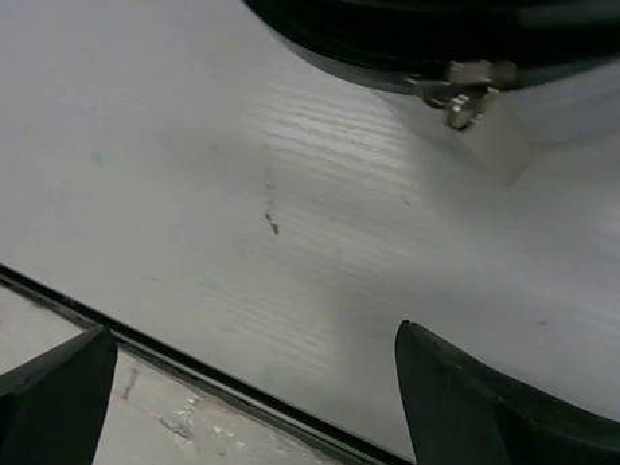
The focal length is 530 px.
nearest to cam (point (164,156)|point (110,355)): Point (110,355).
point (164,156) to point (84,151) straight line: 5.2 centimeters.
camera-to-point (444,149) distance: 20.5 centimeters.
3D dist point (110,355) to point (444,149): 13.8 centimeters.
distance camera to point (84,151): 27.2 centimeters.
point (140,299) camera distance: 25.2 centimeters.
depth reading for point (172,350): 24.4 centimeters.
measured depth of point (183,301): 24.3 centimeters.
